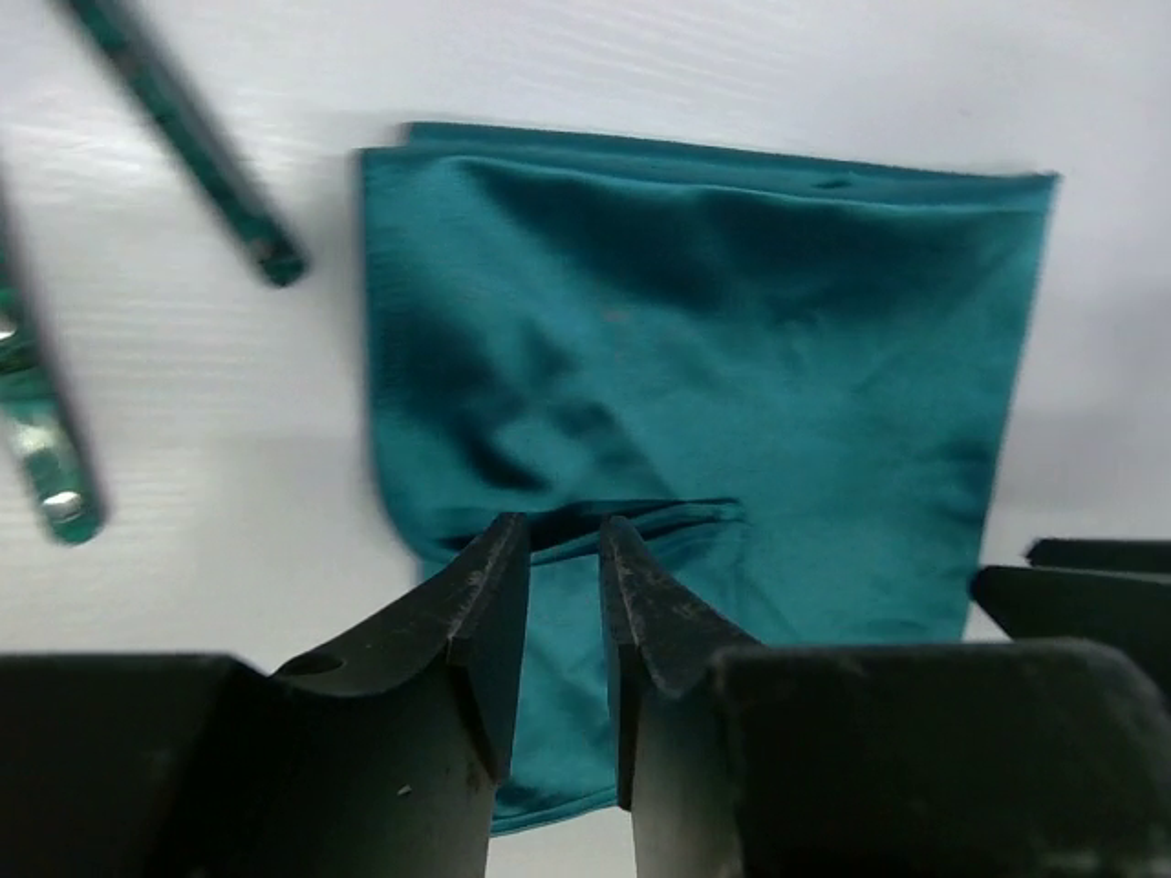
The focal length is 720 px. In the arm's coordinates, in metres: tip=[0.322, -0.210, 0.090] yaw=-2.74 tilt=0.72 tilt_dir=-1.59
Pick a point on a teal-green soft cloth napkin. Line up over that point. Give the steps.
Teal-green soft cloth napkin: at (741, 352)
Where the gripper would land: (486, 442)
Gap right in the image ≈ 0.089 m
Gap up in the image ≈ 0.024 m
Image right, in the arm's axes = (cos(yaw), sin(yaw)) = (cos(-2.74), sin(-2.74)) = (-0.920, -0.391)
Image up, in the arm's axes = (-sin(yaw), cos(yaw)) = (0.391, -0.920)
Move = gap right · image right + gap up · image up = 0.089 · (-0.920, -0.391) + 0.024 · (0.391, -0.920) = (-0.072, -0.057) m
Goal = tip + move = (0.322, -0.210) + (-0.072, -0.057) = (0.250, -0.267) m
Distance to move = √((-0.072)² + (-0.057)²) = 0.092 m
Lined up already (within 0.02 m)? 0.092 ≥ 0.02, so no
